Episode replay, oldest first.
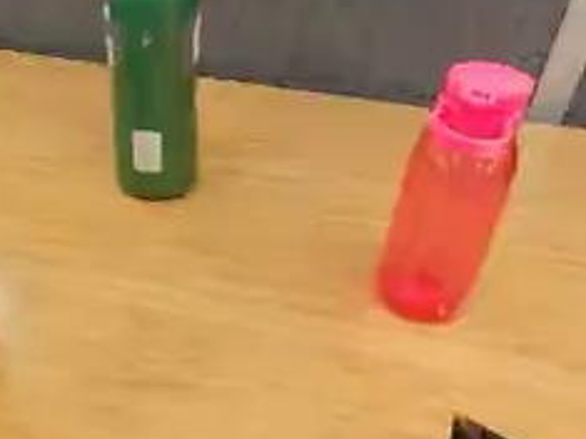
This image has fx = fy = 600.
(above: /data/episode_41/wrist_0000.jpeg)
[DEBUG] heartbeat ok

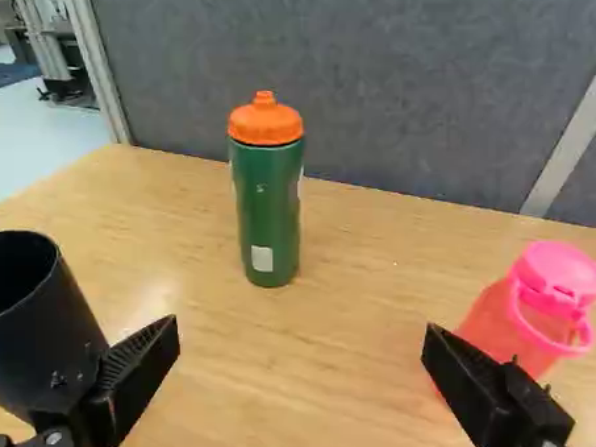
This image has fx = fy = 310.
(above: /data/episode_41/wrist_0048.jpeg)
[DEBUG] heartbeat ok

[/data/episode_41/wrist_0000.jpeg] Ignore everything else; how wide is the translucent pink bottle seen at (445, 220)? Roughly 6.4 cm.
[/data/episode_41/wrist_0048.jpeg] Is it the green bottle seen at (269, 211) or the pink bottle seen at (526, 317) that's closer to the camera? The pink bottle.
